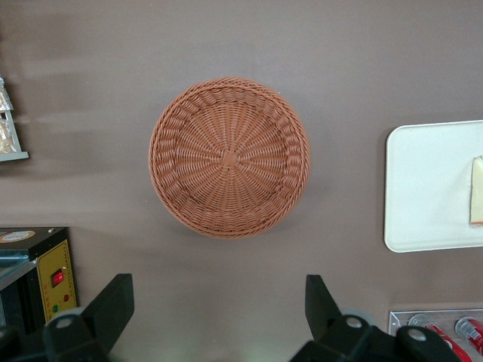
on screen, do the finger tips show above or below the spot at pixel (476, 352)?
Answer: Above
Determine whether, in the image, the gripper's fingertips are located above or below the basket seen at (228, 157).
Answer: Below
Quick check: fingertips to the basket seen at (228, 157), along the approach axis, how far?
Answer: Around 42.3 cm
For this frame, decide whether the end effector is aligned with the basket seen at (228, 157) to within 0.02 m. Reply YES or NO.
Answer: NO
